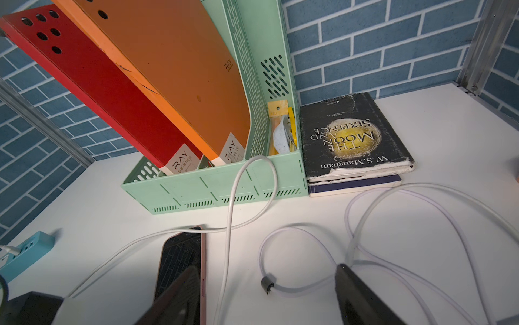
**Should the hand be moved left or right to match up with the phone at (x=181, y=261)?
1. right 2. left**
2.

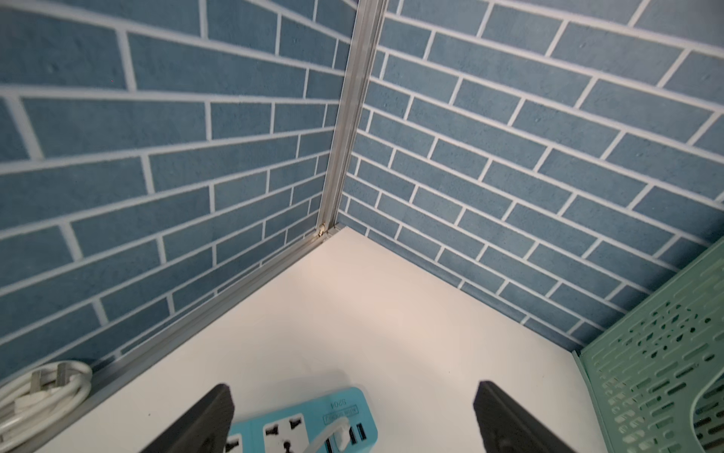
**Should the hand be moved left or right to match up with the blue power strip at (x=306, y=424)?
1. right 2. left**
2.

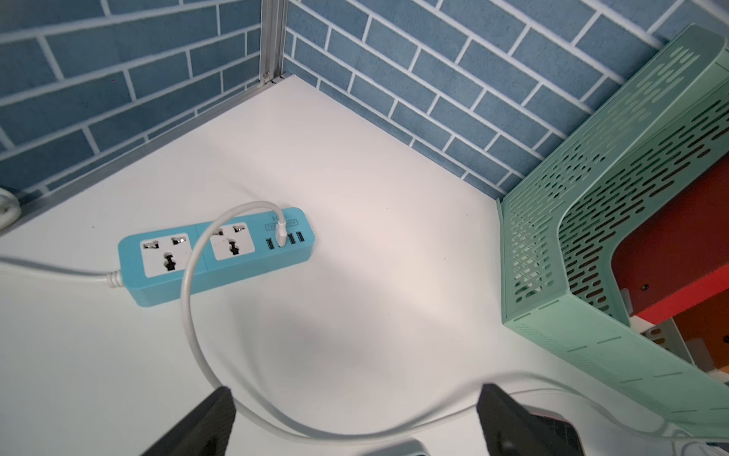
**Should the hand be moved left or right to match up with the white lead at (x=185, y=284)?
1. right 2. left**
2.

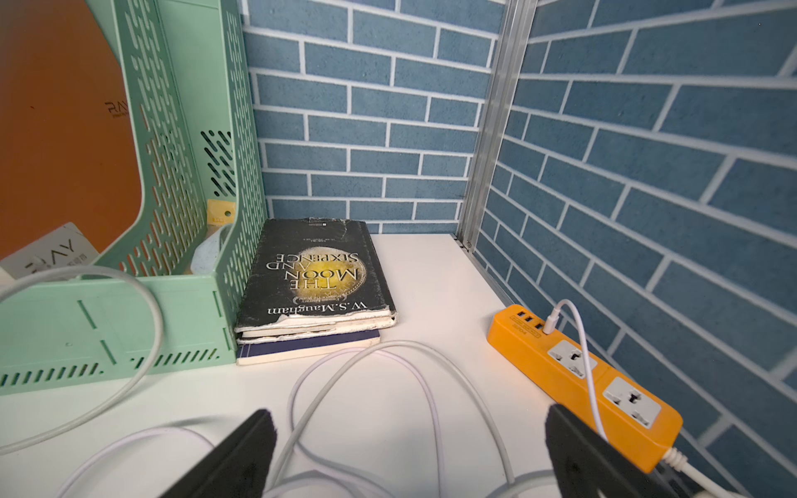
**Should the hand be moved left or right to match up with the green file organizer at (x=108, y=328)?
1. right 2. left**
2.

